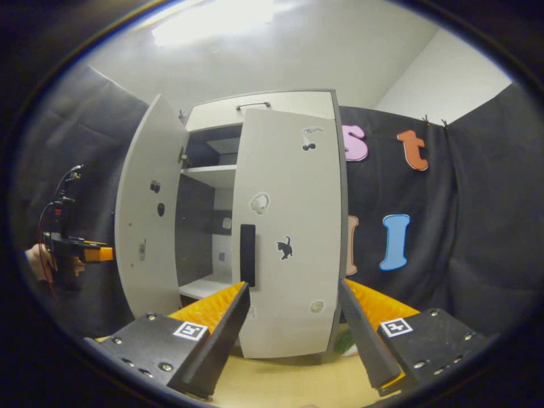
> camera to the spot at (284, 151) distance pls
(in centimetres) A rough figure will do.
44
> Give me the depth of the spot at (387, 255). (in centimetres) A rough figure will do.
73
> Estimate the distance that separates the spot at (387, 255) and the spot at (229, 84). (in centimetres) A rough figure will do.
264
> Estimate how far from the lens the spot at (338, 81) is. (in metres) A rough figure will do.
1.70
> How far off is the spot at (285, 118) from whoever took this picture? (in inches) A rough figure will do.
18
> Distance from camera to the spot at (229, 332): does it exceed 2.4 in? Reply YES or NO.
YES
